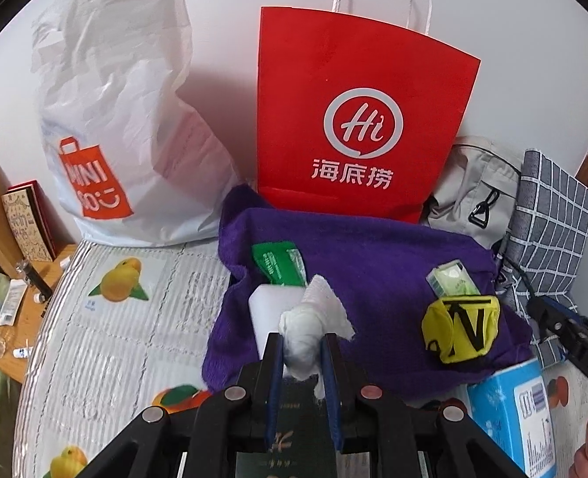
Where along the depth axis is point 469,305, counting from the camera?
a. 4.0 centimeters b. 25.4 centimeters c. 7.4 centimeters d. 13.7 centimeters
b
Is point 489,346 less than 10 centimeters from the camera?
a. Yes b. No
b
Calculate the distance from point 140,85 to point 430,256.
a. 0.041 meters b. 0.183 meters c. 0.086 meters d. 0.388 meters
d
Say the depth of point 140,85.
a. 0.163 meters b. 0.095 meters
a
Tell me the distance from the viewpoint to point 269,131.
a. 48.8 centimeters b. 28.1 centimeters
b
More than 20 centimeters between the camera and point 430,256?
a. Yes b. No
a
